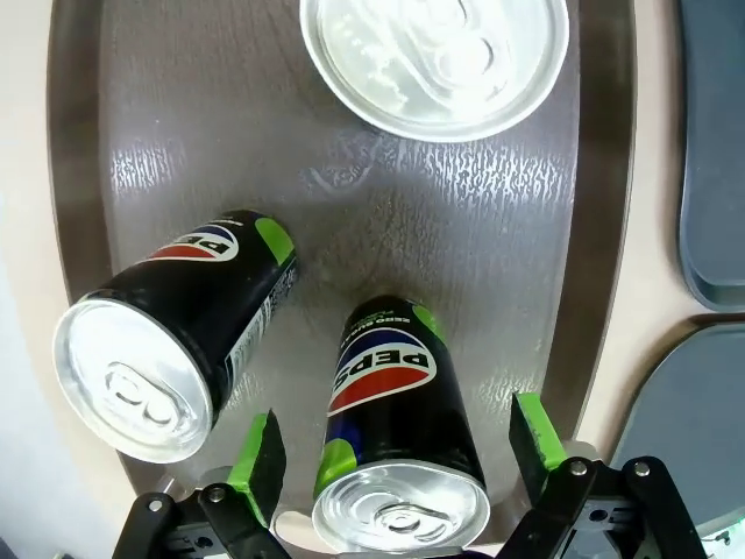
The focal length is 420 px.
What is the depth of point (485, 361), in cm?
22.6
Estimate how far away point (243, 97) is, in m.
0.18
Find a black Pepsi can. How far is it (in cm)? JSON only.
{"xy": [397, 432], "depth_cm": 10.9}
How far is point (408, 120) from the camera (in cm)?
7.4
